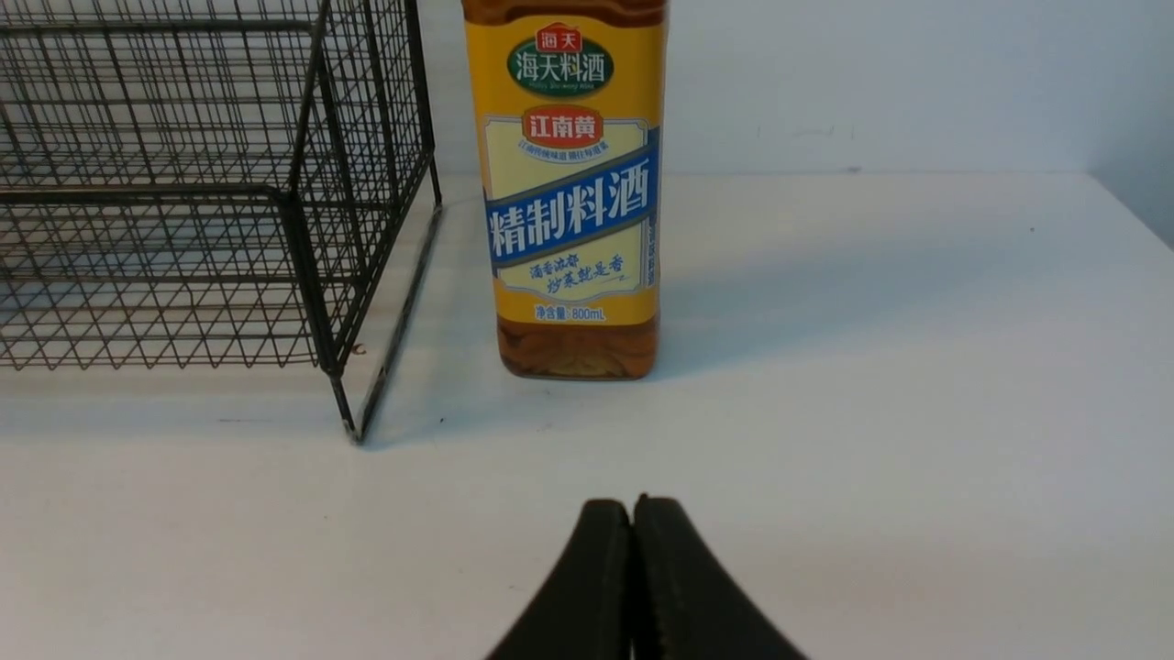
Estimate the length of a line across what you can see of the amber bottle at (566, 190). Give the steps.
Real span ~ 7.1 cm
Endpoints: (483, 190), (658, 190)
Apparent span = 658 - 483 = 175 px
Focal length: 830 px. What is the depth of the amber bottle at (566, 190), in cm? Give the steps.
Depth = focal length * real span / apparent span = 830 * 7.1 / 175 = 33.7 cm
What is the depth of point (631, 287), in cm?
36.0
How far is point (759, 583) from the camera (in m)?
0.298
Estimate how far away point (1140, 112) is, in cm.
54.2
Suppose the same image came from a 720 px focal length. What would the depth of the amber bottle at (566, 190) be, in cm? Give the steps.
Depth = focal length * real span / apparent span = 720 * 7.1 / 175 = 29.2 cm
